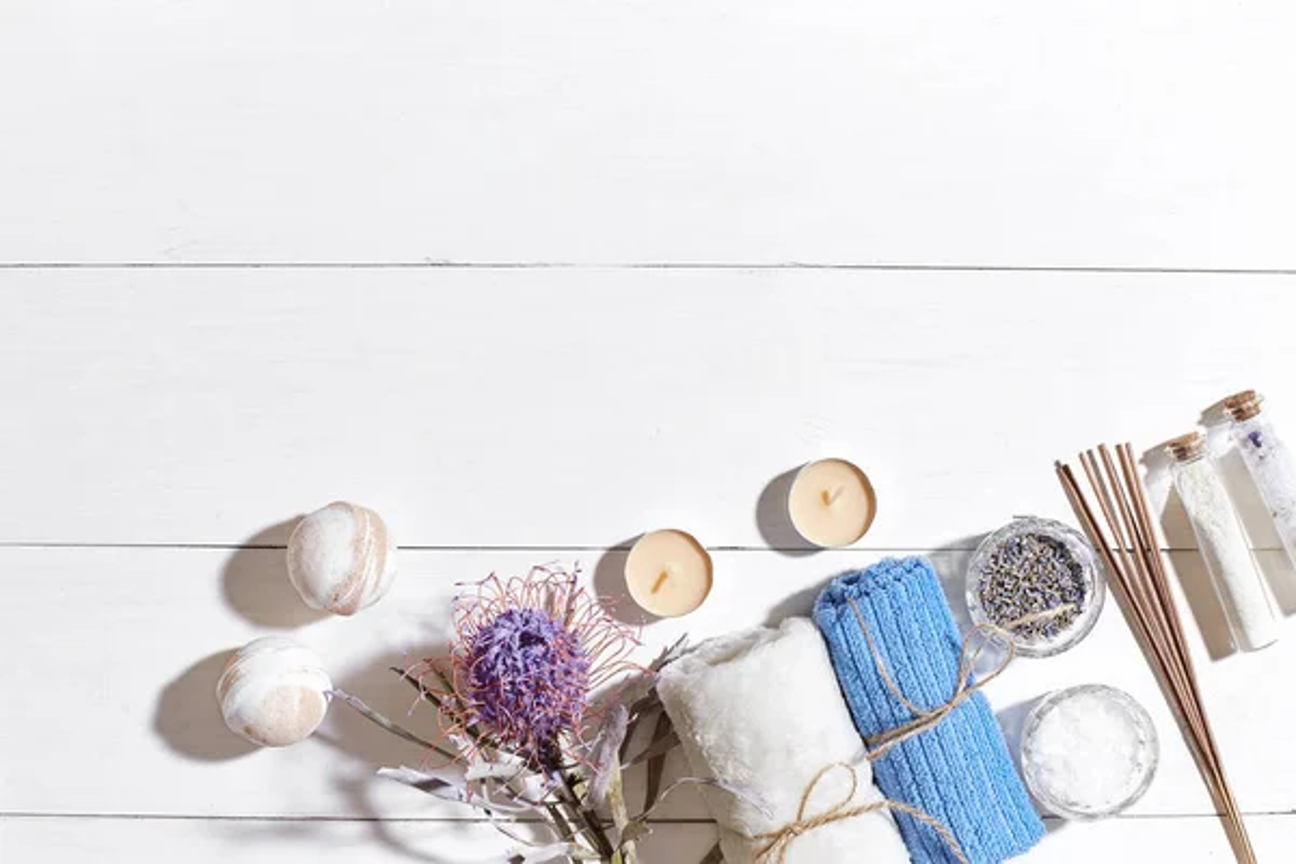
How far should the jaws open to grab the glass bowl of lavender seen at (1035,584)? 60 mm
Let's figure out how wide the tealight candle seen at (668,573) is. 39 mm
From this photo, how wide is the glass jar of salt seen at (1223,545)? 20 mm
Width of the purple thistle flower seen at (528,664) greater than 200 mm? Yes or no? No
